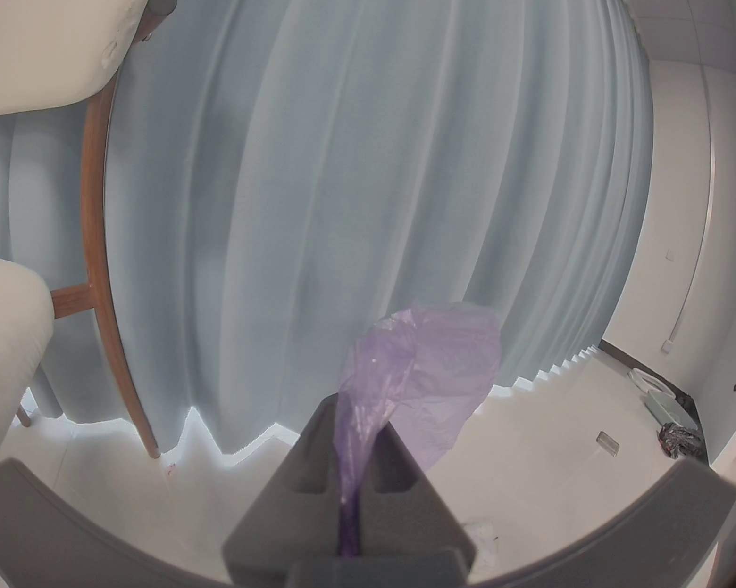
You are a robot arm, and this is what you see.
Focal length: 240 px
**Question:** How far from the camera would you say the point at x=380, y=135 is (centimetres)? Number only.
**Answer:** 30

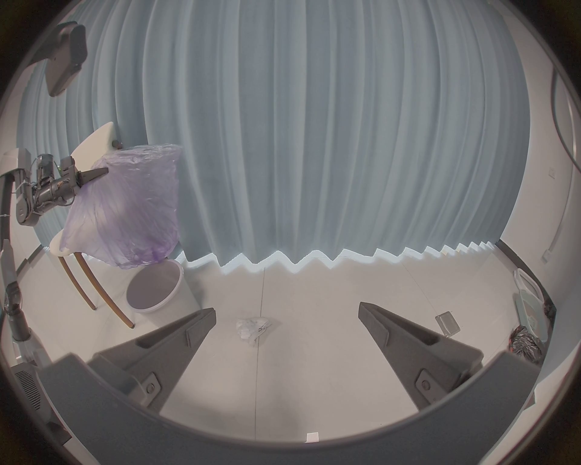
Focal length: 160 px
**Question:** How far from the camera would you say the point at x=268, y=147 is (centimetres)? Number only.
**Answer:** 53

